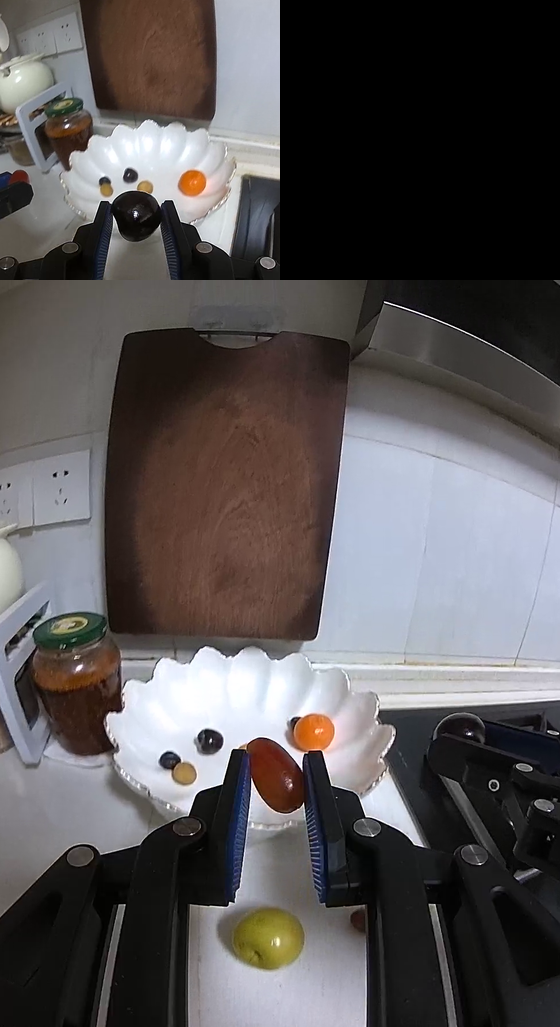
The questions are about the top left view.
Operator: Please check if the dark round plum at (137, 216)'s width goes beyond 5 cm. Answer yes or no.
Robot: no
Operator: Need depth of the bowl at (214, 153) from the camera. Use a full sentence.
Robot: The bowl at (214, 153) is at a depth of 37.6 cm.
Operator: The dark round plum at (137, 216) from the bowl at (214, 153), distance? Use a full sentence.
Robot: The actual distance between the dark round plum at (137, 216) and the bowl at (214, 153) is close to 30.2 cm.
